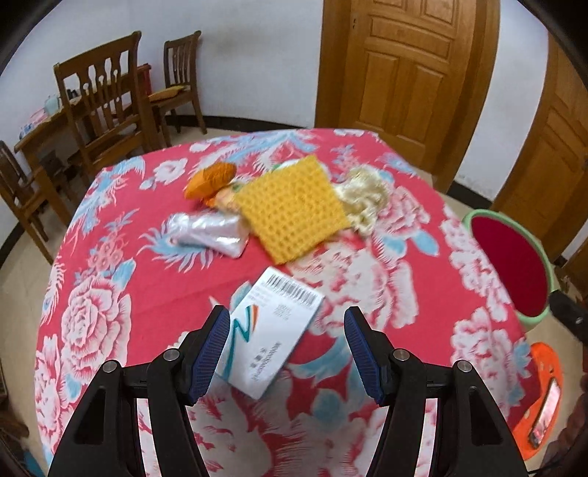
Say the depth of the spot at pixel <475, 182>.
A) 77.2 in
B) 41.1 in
B
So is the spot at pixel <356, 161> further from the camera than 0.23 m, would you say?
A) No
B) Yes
B
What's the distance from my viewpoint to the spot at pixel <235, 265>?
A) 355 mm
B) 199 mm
B
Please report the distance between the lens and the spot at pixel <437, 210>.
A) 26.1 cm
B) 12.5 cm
A
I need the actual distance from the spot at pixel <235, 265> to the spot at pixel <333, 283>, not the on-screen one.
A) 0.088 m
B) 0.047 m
A
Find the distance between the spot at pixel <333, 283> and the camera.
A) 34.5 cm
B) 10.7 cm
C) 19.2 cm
C
